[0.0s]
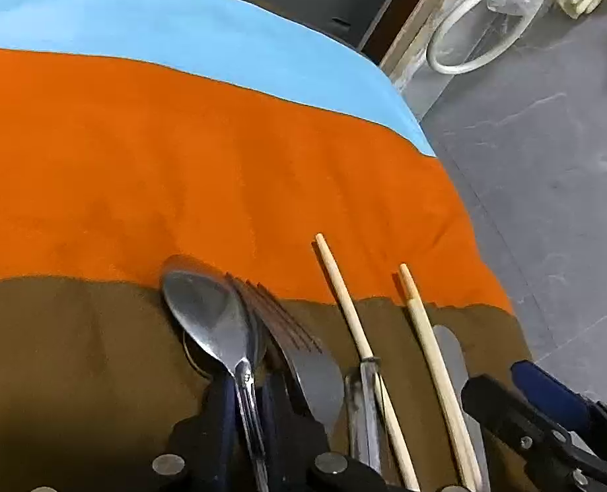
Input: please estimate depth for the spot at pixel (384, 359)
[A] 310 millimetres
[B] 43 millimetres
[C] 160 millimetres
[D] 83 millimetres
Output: C
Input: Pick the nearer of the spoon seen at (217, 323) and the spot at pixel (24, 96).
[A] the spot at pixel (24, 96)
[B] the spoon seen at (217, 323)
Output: B
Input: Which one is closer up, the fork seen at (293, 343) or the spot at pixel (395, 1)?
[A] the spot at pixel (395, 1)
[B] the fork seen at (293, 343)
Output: B
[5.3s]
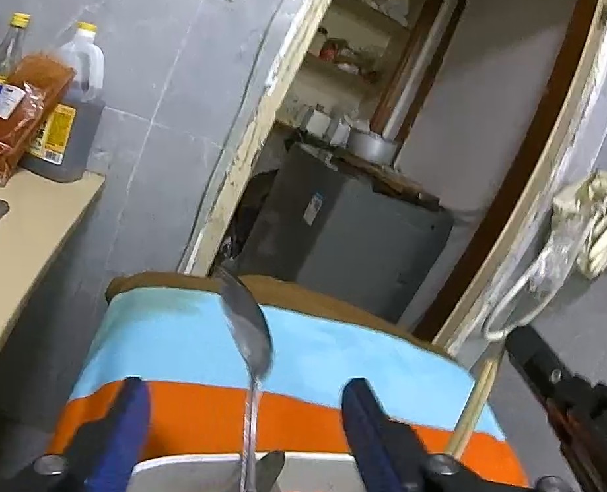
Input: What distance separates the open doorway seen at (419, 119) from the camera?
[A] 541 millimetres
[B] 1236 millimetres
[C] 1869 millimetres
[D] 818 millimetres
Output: C
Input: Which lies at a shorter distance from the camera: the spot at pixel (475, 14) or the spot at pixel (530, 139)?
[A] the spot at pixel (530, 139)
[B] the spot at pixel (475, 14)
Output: A
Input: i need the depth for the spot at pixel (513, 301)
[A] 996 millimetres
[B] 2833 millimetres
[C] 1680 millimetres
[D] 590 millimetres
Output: A
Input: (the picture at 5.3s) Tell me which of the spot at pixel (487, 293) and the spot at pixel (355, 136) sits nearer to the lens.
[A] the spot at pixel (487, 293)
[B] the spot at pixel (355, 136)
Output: A
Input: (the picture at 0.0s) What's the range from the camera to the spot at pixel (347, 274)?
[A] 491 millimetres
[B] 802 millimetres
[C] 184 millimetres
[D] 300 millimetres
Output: C
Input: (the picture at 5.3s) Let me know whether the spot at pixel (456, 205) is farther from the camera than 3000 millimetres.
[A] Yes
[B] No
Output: B
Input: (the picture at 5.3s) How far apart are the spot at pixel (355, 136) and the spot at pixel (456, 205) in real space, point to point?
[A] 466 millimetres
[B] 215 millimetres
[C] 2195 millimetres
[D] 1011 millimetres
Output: A
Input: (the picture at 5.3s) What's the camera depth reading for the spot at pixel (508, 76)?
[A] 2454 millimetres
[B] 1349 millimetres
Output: B
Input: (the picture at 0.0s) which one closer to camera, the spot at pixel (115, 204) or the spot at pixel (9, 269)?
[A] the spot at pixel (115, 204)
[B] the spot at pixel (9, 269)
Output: B
